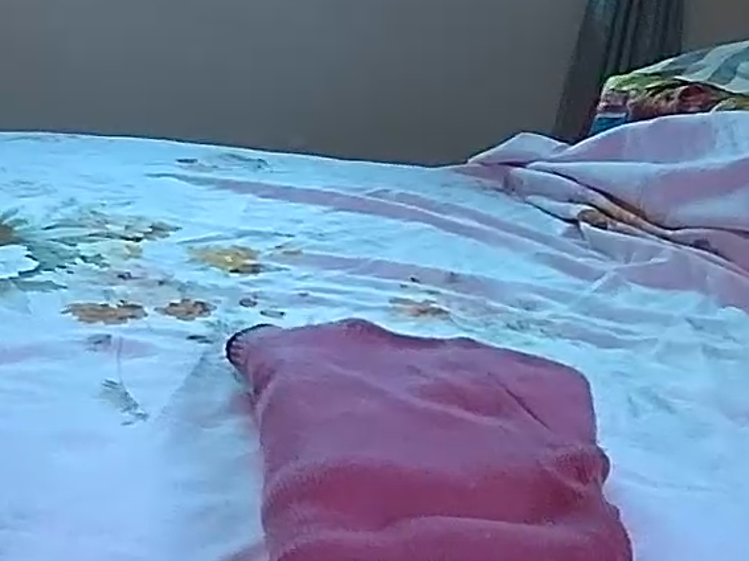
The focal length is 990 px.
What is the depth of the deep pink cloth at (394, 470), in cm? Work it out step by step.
Real size ≈ 17.2 cm
Opposite edges: (265, 477), (608, 461)
Size in the image = √((608 − 265)² + (477 − 461)²) = 343 px
Depth = focal length × real size / size in the image = 990 × 17.2 / 343 = 49.6 cm
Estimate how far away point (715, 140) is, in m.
1.117
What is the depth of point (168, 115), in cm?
204.2
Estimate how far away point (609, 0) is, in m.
2.020
